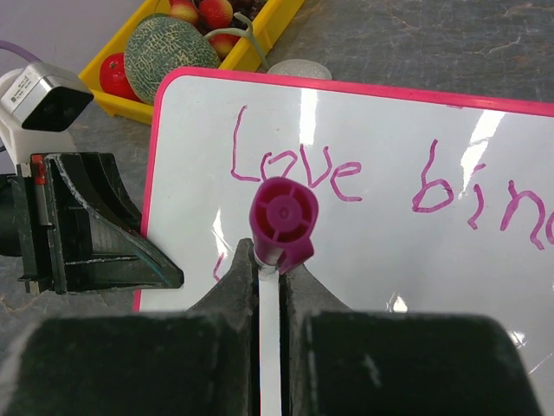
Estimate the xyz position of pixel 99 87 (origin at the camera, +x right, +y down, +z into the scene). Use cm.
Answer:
(-26.4, -18.0, 50.3)

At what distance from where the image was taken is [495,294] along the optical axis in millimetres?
166

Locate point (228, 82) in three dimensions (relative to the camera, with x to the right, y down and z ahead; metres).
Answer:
(-0.030, -0.081, 0.218)

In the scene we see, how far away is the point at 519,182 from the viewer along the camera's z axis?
0.16 m

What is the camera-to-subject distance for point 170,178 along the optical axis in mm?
247

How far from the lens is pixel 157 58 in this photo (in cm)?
38.1

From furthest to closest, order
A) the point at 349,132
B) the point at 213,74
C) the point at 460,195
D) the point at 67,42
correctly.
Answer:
the point at 67,42 → the point at 213,74 → the point at 349,132 → the point at 460,195

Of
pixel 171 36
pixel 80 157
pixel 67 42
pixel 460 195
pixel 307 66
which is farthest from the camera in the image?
pixel 67 42

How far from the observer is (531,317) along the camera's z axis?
0.16 metres

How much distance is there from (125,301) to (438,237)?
0.33 metres

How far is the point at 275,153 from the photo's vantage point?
0.689 feet

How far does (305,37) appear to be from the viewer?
0.49 metres

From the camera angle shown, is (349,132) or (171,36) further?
(171,36)

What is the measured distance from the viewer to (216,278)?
23.9 centimetres

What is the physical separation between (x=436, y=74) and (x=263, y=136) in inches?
11.65

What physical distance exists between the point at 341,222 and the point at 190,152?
117 mm

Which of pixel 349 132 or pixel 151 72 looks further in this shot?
pixel 151 72

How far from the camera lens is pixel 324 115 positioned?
0.637ft

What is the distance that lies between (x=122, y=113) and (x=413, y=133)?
451mm

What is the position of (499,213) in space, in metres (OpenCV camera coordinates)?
(0.108, 0.003, 0.162)

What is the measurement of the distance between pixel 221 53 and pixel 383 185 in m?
0.36

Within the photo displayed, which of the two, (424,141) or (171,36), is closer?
(424,141)

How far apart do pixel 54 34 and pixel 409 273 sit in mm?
693
